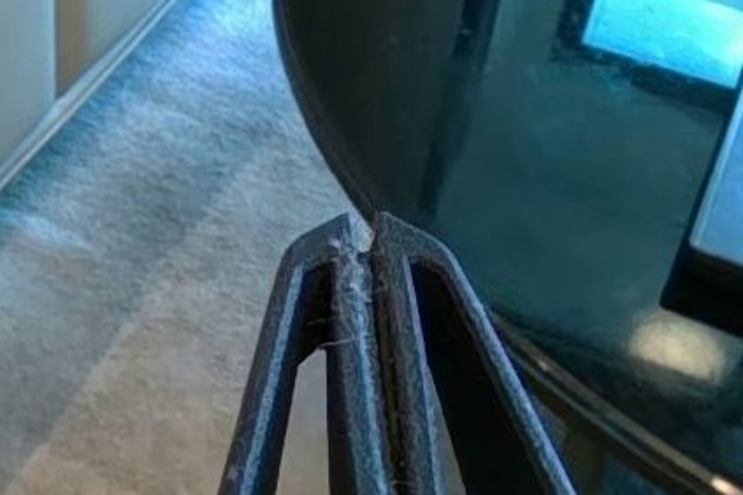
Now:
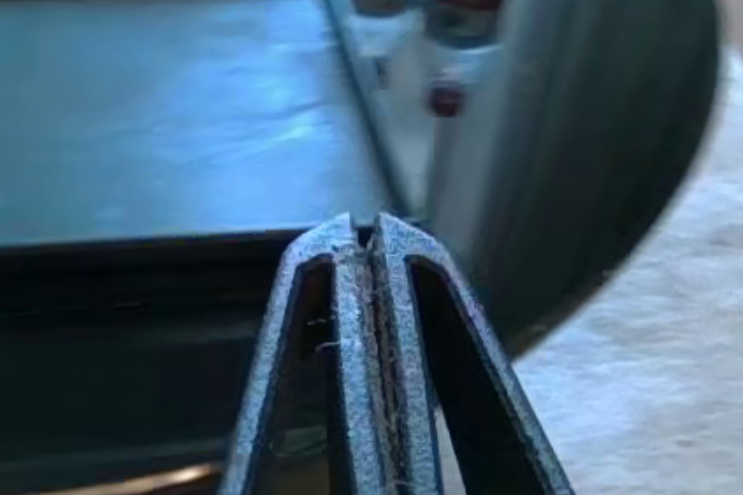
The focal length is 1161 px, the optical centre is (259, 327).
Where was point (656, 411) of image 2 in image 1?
out of view
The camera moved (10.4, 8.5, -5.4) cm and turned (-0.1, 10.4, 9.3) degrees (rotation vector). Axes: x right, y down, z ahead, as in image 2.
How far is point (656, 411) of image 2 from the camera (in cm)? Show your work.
Match in image 1: out of view, so can't triangulate
Depth ≈ 103.6 cm
